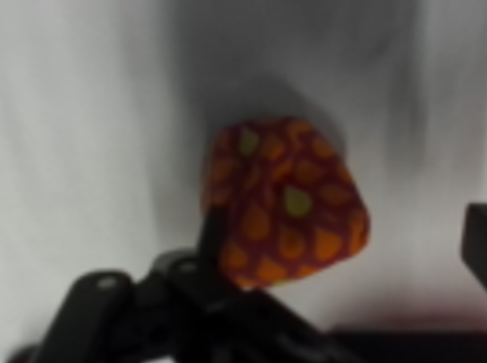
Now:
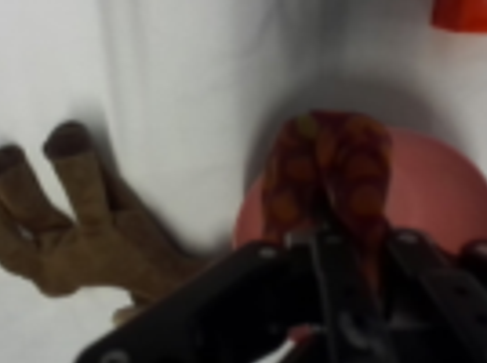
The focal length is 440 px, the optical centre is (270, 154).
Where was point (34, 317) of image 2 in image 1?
out of view
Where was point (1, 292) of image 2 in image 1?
out of view
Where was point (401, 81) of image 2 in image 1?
out of view
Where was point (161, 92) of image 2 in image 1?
hidden
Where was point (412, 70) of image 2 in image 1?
out of view
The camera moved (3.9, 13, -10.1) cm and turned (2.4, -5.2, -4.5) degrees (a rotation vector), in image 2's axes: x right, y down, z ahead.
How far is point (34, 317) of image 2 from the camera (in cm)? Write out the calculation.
In image 1: out of view, so can't triangulate
Estimated depth ≈ 40.2 cm
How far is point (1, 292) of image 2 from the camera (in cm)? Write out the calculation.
In image 1: out of view, so can't triangulate
Estimated depth ≈ 39.6 cm
